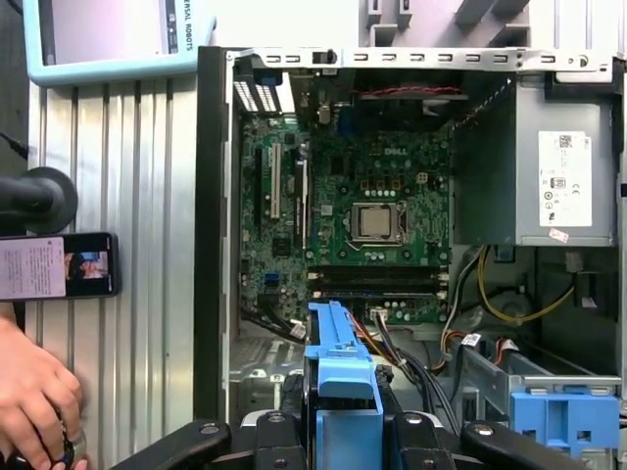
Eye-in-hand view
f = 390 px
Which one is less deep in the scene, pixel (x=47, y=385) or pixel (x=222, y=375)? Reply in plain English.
pixel (x=222, y=375)
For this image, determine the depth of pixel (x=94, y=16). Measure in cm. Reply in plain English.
That's 45.1 cm.
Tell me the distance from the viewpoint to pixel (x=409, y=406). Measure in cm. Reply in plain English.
The depth is 46.9 cm.
